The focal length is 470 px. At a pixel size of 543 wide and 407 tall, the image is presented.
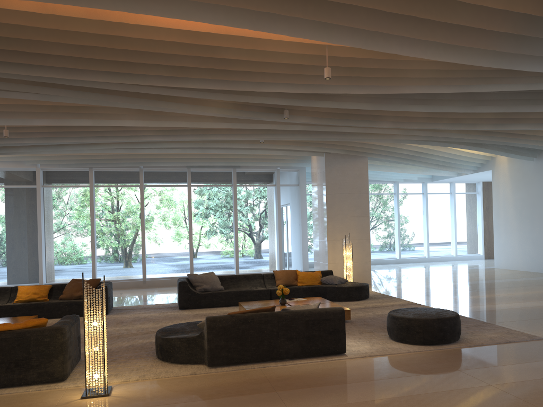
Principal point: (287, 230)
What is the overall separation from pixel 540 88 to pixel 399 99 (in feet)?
6.80

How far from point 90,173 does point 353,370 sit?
11.0m

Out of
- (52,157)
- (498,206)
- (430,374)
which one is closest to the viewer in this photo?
(430,374)

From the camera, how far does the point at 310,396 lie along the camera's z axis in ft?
14.3

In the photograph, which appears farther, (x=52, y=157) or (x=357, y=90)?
(x=52, y=157)

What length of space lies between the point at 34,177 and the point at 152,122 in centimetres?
672

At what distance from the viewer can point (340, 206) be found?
41.8 ft

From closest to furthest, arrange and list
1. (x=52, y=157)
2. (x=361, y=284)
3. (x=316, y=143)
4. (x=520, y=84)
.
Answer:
(x=520, y=84) < (x=361, y=284) < (x=316, y=143) < (x=52, y=157)

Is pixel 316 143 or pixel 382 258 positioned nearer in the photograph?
pixel 316 143

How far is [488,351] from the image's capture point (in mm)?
5719

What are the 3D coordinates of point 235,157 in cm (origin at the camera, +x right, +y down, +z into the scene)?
(-150, -210, 1344)

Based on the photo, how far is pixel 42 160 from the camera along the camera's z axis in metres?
13.0

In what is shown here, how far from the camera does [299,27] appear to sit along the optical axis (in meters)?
4.78

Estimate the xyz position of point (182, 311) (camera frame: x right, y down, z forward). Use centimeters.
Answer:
(-206, 159, 919)

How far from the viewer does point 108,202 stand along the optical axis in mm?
13775

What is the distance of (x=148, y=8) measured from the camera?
13.7 ft

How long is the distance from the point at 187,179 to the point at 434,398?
37.1 ft

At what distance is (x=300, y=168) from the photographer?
1501 cm

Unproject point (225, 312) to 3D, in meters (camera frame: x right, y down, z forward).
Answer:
(-1.19, 1.57, 8.94)

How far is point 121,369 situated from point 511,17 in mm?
5903

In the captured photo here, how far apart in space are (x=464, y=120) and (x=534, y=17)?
13.5 ft

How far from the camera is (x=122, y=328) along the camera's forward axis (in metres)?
7.74

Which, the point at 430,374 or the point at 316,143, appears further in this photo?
the point at 316,143
